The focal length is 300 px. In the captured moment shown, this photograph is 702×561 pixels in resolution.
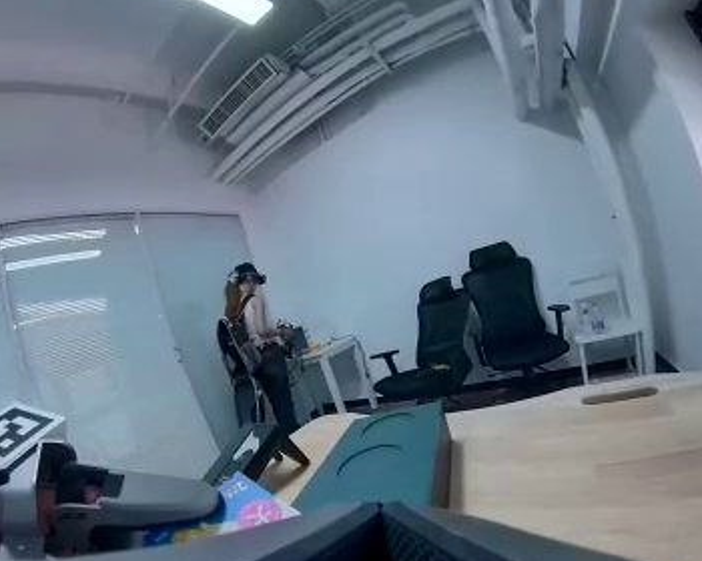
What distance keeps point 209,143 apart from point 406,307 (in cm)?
283.2

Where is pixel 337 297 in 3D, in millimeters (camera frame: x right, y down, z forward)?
(-127, 161, 2952)

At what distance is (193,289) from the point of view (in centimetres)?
267.5

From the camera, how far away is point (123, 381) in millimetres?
1937

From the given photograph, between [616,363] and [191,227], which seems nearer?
[616,363]

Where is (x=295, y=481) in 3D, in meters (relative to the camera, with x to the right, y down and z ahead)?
(-0.100, 0.327, 0.428)

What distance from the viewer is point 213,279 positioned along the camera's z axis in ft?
9.430

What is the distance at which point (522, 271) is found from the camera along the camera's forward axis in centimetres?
199.8

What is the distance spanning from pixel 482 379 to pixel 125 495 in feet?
8.103

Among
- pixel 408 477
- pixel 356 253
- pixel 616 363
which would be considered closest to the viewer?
pixel 408 477

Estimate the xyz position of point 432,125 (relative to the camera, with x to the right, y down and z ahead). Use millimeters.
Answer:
(624, -1282, 2386)

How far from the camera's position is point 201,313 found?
2.646 m

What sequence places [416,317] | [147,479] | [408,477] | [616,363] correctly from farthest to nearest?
1. [416,317]
2. [616,363]
3. [408,477]
4. [147,479]

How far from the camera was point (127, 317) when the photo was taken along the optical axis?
214.3cm

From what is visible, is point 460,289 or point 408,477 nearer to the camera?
point 408,477

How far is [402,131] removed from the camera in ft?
8.286

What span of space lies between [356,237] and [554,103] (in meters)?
1.901

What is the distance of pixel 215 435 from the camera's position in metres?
2.286

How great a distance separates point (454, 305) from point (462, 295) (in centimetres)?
9.3

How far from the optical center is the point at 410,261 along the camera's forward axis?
2.531 metres

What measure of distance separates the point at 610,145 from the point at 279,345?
263.1cm

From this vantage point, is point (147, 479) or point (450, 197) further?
point (450, 197)

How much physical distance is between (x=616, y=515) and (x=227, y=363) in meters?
2.488
